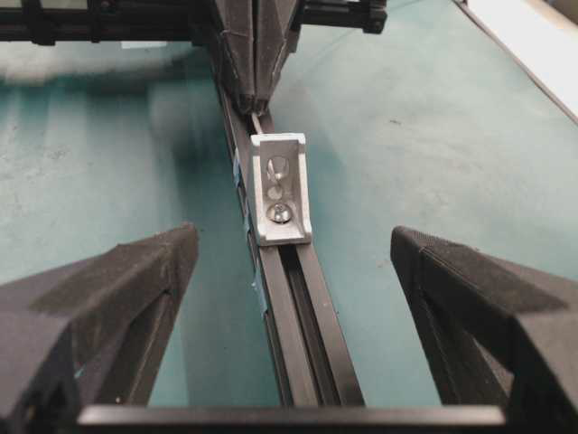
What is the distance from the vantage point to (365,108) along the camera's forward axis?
334 millimetres

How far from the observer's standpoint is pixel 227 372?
199 millimetres

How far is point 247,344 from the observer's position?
0.208 metres

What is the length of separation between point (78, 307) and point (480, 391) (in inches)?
3.15

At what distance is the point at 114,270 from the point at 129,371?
0.083 ft

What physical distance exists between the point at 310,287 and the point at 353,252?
6.9cm

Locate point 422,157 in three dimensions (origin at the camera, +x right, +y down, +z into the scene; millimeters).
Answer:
(75, -29, 302)

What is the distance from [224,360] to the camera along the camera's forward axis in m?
0.203

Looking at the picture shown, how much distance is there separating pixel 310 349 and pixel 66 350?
3.87 inches

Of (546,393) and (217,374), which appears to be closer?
(546,393)

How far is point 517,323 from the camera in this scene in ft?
0.279

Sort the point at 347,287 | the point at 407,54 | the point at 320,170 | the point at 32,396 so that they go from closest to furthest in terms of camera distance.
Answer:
the point at 32,396 → the point at 347,287 → the point at 320,170 → the point at 407,54

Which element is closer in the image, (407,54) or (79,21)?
(79,21)

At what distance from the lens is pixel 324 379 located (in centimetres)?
16.0

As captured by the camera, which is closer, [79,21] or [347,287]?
[347,287]

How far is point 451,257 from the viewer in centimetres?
12.2

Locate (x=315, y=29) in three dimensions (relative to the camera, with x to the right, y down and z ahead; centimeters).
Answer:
(2.5, -13.0, 40.6)

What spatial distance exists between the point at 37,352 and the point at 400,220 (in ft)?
0.689

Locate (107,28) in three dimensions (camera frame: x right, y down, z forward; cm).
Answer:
(-10.0, -10.7, 33.0)

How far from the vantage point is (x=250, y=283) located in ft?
0.753

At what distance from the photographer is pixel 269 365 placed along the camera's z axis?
0.663 ft

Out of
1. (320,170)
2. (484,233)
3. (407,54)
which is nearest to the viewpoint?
(484,233)

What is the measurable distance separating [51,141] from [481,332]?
25.0 cm
